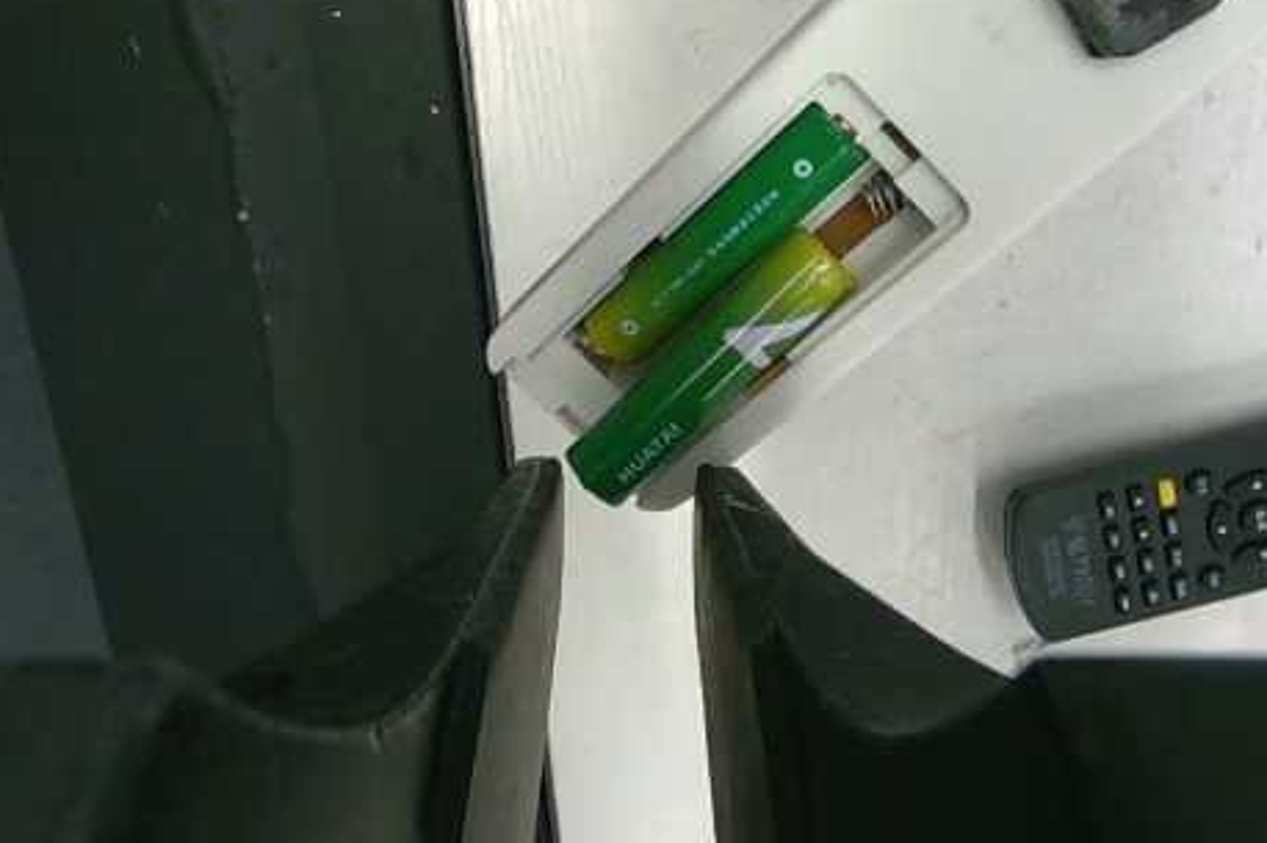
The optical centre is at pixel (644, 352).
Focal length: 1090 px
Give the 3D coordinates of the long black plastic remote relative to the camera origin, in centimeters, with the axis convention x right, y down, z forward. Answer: (15.1, 4.5, 28.9)
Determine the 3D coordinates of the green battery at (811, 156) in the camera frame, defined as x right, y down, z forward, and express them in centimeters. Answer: (2.0, -2.3, 12.7)
